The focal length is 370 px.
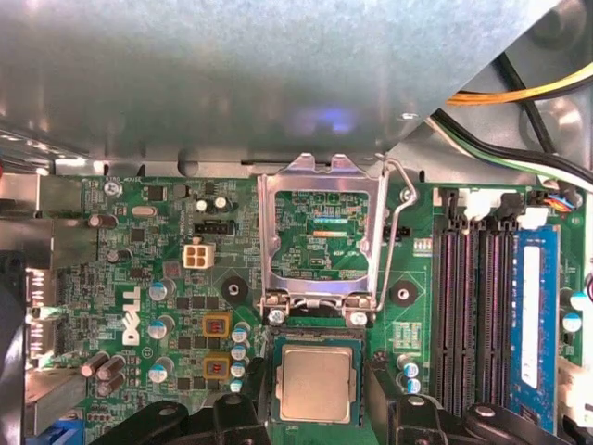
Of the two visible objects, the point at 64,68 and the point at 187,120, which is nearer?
the point at 64,68

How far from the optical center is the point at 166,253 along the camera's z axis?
165mm

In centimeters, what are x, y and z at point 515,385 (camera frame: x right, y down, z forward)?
(9.1, 6.5, 14.9)

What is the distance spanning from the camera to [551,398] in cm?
12.9

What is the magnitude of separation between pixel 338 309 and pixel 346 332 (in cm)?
1.2

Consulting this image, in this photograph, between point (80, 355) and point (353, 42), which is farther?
point (80, 355)

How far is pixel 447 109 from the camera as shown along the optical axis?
0.171 metres

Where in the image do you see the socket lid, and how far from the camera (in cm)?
[267,242], 14.9 cm

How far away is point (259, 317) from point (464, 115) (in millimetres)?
133

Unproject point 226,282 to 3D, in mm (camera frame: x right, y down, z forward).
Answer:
(-30, 24, 163)

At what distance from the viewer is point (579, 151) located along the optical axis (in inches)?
6.69

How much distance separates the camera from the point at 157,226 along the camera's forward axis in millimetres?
165

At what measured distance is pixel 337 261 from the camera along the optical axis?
0.163 meters

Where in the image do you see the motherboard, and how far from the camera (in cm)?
(140,279), 16.5 cm

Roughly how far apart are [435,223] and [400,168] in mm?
40

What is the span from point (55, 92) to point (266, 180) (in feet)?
0.233

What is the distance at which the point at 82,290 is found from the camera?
165 mm

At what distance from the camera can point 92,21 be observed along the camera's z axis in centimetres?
5.4

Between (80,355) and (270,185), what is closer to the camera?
(270,185)
